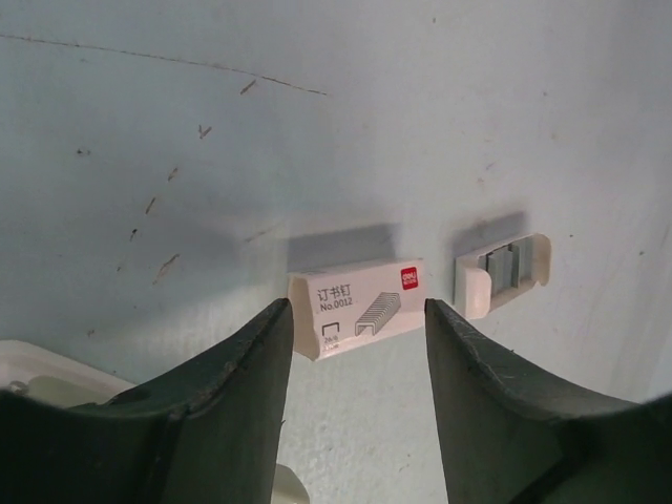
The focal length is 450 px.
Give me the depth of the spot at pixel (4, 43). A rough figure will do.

105 mm

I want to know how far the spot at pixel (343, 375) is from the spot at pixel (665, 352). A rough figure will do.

492 mm

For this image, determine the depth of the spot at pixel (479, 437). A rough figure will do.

77 mm

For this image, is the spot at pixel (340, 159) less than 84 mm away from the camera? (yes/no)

no

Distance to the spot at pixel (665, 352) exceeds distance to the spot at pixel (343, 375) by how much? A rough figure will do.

302 mm

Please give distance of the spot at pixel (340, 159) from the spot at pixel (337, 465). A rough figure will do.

146 mm

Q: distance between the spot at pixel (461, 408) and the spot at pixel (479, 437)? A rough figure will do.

13 mm

